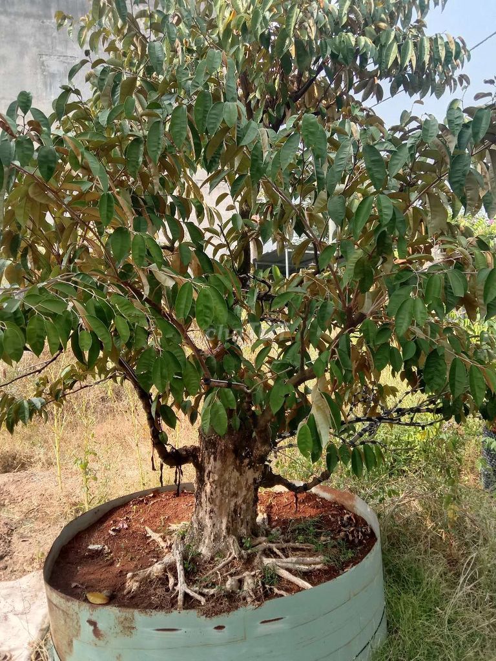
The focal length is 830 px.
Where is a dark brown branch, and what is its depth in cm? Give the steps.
Position in the image: (156, 431)
Edge pixels: (119, 359), (183, 465)
Size in the image = sqrt((183 - 119)^2 + (465 - 359)^2) = 124 px
True size ≈ 38.3 cm
Depth = focal length * true size / size in the image = 830 * 38.3 / 124 = 256.4 cm
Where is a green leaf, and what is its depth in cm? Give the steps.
Position in the image: (256, 163)
Edge pixels: (255, 185), (258, 140)
Size in the image = sqrt((258 - 255)^2 + (185 - 140)^2) = 45 px
True size ≈ 10.3 cm
Depth = focal length * true size / size in the image = 830 * 10.3 / 45 = 190.0 cm
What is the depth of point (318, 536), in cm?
270.6
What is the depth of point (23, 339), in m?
1.698
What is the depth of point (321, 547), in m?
2.593
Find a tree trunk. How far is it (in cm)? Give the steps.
Position in the image: (227, 490)
Edge pixels: (210, 557), (241, 432)
Size in the image = sqrt((241 - 210)^2 + (557 - 432)^2) = 129 px
True size ≈ 40.4 cm
Depth = focal length * true size / size in the image = 830 * 40.4 / 129 = 259.9 cm
